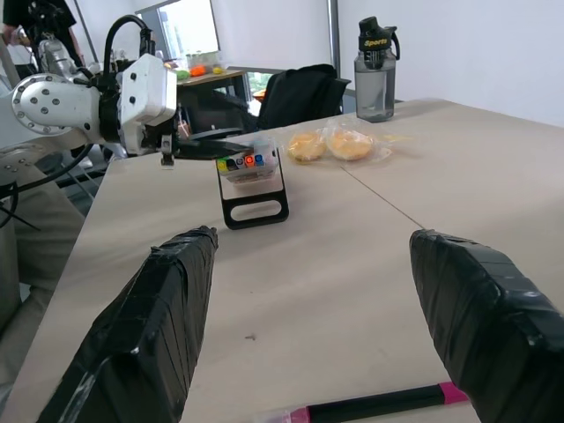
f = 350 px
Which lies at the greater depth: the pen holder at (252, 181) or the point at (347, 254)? the pen holder at (252, 181)
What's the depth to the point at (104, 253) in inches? 15.4 inches
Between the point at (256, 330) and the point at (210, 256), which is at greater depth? the point at (256, 330)
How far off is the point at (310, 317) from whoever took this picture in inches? 10.3 inches
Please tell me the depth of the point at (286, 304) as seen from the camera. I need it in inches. 10.9 inches
